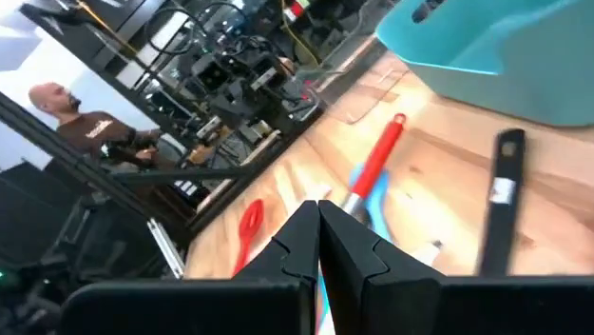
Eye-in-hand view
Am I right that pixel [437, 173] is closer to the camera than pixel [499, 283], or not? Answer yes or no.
no
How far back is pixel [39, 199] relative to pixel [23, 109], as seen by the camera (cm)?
209.0
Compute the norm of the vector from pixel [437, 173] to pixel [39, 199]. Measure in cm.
337.5
